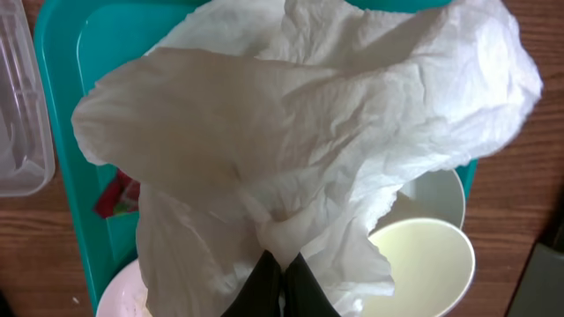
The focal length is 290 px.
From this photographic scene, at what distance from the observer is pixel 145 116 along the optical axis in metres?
0.130

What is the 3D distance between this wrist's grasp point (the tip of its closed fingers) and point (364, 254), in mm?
41

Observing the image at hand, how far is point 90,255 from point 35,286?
73 mm

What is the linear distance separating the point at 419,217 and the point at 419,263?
28 mm

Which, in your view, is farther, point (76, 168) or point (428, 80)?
point (76, 168)

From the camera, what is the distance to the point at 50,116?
7.12 inches

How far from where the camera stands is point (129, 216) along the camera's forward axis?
0.222m

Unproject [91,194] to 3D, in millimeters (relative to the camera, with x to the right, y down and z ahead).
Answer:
(-141, 26, 209)

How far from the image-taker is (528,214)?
0.263m

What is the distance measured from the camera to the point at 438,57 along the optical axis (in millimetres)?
116

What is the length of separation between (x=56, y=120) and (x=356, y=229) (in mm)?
194

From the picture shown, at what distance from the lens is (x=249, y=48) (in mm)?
178

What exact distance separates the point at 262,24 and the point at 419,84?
0.339 ft

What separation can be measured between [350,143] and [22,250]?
27.3cm

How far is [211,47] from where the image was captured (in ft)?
0.585

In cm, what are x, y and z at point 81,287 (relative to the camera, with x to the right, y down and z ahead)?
(-17.3, 11.0, 24.3)

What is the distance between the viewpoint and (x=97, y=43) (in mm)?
181

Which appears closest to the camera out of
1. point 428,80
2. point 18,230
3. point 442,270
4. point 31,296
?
point 428,80

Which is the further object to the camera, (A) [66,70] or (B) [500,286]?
(B) [500,286]

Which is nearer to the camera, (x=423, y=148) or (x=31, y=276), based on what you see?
(x=423, y=148)

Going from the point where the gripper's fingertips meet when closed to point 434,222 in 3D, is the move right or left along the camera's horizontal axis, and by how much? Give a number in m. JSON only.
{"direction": "right", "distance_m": 0.076}

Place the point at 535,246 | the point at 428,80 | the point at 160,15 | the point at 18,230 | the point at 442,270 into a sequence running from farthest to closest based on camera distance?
the point at 535,246, the point at 18,230, the point at 160,15, the point at 442,270, the point at 428,80

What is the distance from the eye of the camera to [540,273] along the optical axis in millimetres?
270

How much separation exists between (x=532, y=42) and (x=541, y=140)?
83 mm

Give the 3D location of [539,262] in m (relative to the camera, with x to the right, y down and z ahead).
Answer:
(0.245, 0.099, 0.270)

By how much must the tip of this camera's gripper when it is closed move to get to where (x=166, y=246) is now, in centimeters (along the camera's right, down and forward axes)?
(-5.0, 0.5, 2.9)

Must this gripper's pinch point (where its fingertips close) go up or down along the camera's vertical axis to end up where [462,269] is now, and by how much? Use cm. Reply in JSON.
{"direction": "down", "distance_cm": 2.7}
